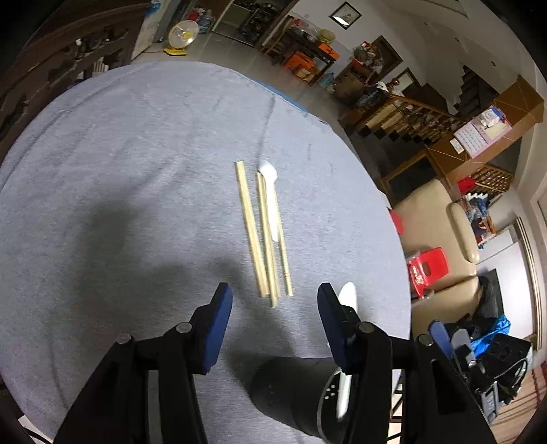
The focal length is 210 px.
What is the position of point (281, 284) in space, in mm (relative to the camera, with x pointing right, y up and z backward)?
(10, -61, -249)

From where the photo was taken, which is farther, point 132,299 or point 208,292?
point 208,292

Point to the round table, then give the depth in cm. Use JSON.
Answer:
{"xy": [120, 171], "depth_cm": 18.8}

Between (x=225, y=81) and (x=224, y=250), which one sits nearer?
(x=224, y=250)

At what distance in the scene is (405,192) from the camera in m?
2.027

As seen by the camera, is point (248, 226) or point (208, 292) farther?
point (248, 226)

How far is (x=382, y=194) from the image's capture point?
5.771 feet

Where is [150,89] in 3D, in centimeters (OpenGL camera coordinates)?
(-22.0, 26.0, -26.1)

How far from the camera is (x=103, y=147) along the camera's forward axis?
18.2 centimetres

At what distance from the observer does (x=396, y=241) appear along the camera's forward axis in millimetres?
515

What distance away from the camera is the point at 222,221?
24.1cm

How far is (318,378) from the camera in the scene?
0.126 m

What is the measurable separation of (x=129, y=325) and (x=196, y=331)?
12.2 cm

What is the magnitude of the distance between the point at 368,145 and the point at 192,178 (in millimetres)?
3007

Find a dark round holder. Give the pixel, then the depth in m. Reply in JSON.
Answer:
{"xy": [287, 393], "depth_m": 0.132}

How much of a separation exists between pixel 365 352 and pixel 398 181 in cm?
260.4

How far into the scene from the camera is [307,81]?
10.270 feet

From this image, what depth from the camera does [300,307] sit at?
0.821ft

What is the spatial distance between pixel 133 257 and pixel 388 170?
280.2 cm
